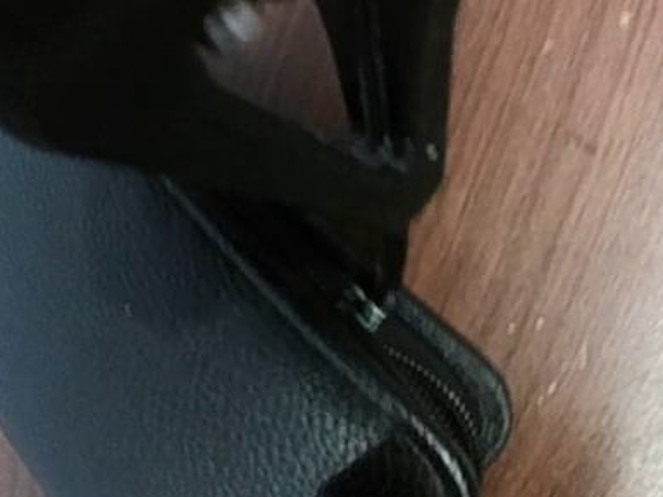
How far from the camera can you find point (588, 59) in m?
0.117

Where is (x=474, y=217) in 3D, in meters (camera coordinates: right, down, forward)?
(0.031, -0.007, 0.125)

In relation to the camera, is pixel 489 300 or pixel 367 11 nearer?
pixel 367 11

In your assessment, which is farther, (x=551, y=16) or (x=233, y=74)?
(x=233, y=74)

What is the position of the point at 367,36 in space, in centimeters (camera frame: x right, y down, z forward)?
(0.5, -3.2, 8.3)

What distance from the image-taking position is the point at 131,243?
12.3 cm

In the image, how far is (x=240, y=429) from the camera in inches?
4.21

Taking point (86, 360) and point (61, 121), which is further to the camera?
point (86, 360)

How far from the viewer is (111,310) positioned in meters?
0.123

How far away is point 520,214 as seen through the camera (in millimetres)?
121

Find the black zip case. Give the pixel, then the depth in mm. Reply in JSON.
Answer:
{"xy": [90, 324], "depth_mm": 126}

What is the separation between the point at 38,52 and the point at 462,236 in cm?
10.3

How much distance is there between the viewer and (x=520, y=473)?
11.8 cm

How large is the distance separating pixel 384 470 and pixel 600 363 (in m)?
0.053

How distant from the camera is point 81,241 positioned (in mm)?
130

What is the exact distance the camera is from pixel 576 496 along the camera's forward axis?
0.370 ft

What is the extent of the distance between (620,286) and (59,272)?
13.0 cm

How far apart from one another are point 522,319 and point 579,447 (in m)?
0.032
